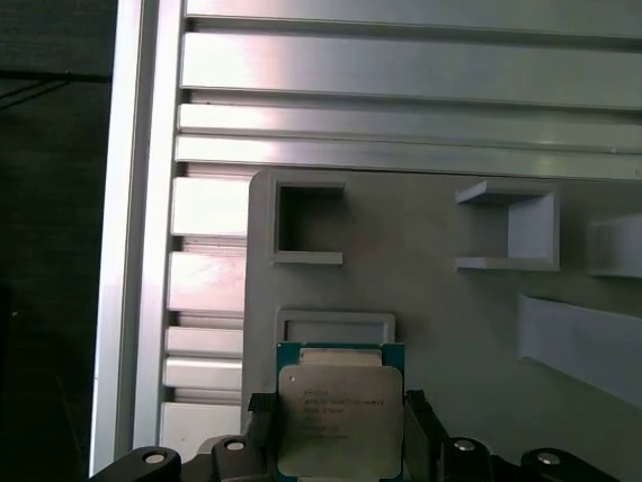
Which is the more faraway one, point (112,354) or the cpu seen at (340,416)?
Point (112,354).

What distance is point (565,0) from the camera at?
9.6 inches.

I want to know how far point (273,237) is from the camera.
7.5 inches.

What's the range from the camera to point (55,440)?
41.8 inches.

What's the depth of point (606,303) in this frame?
9.2 inches.

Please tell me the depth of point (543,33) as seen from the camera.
9.6 inches.

